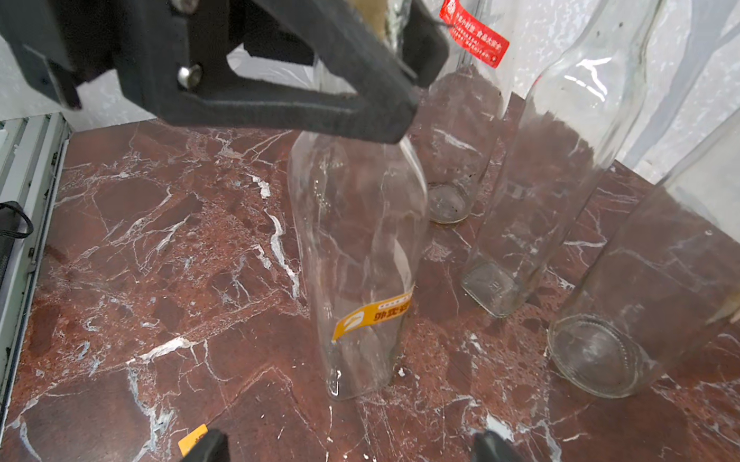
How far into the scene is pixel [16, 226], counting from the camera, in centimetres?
I'd say 36.2 cm.

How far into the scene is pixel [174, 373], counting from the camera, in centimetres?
I'd say 27.5 cm.

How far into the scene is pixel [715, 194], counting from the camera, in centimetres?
I'd say 19.0 cm.

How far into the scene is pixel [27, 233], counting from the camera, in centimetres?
I'd say 36.1 cm.

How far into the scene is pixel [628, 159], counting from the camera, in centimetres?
I'd say 53.4 cm.

